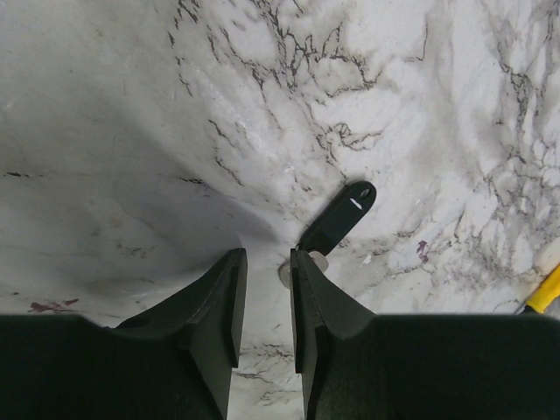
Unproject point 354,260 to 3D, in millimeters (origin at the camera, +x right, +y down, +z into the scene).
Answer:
(41, 26, 195)

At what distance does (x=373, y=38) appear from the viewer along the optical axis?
13.2cm

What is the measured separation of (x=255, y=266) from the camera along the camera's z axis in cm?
16.0

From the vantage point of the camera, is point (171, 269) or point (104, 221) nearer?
point (104, 221)

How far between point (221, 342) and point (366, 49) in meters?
0.12

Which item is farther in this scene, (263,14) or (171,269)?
(171,269)

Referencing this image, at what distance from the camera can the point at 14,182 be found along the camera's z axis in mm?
99

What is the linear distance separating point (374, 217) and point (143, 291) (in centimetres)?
11.9

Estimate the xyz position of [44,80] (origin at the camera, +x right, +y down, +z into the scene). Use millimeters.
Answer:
(-64, -36, 91)

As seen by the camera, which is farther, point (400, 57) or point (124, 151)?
point (400, 57)

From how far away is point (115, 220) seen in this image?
0.12m

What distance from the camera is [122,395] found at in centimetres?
4.6

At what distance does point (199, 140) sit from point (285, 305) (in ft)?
0.34

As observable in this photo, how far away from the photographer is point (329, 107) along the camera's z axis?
0.14 metres

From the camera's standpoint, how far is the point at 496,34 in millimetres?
163

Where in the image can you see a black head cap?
(346, 208)

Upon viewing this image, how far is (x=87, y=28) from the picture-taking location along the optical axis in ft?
0.29

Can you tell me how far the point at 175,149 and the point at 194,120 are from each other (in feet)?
0.04
